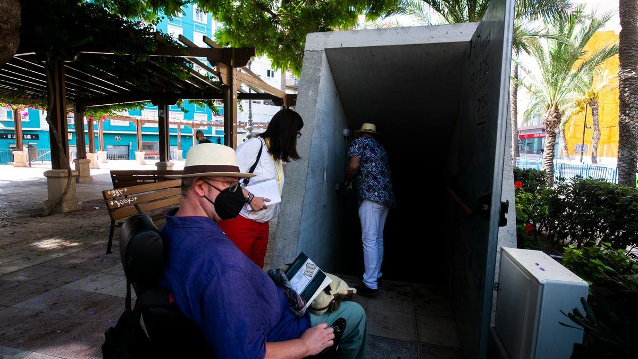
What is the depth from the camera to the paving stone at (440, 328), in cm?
299.6
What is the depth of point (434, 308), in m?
3.508
